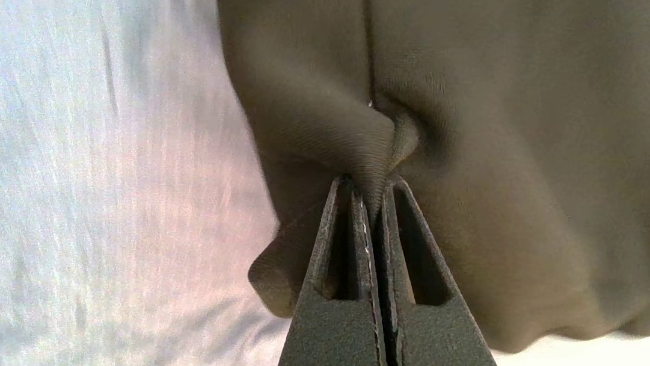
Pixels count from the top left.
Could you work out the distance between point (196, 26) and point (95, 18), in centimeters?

Around 4.1cm.

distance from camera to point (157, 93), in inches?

Its depth is about 7.4in.

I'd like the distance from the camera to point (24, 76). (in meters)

0.168m.

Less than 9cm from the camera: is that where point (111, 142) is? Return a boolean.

False

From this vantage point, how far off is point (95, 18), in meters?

Somewhere near 0.170m.

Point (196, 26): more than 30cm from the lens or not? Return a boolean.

False

